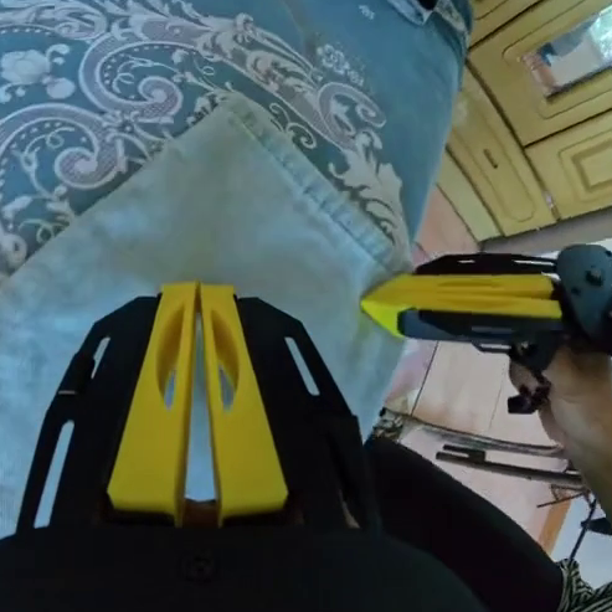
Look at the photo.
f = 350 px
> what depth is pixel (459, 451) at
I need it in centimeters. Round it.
About 174 centimeters.
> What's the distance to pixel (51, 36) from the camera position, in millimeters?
About 236 millimeters.
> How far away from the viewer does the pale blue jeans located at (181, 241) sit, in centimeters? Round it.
About 30 centimeters.
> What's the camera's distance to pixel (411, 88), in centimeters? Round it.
About 59 centimeters.
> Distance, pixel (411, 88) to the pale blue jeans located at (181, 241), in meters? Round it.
About 0.55 meters.
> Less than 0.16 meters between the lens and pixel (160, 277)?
No.
